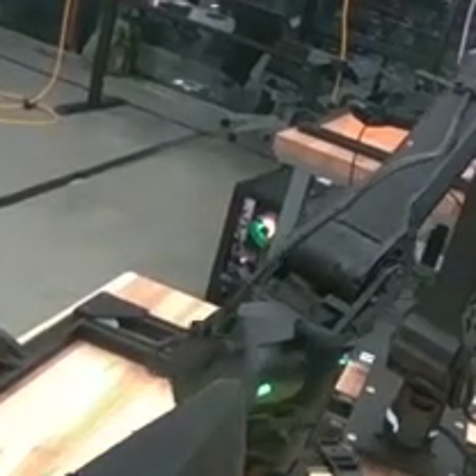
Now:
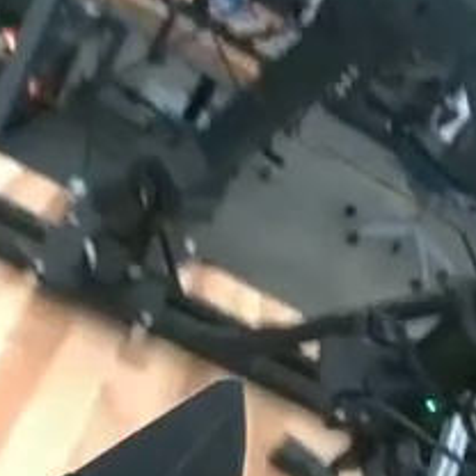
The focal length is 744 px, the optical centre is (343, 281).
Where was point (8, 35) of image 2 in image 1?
[266, 220]
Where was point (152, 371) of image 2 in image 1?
out of view
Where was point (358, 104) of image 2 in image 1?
out of view
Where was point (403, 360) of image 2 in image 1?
out of view
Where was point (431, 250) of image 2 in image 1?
out of view
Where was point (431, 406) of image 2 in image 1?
out of view
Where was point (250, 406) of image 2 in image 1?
out of view
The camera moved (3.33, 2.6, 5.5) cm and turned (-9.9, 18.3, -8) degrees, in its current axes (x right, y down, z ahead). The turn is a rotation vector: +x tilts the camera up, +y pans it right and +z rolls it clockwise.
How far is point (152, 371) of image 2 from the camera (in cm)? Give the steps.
In image 1: out of view, so can't triangulate
Depth ≈ 68.4 cm
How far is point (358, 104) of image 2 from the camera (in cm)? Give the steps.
In image 1: out of view, so can't triangulate
Depth ≈ 208.0 cm
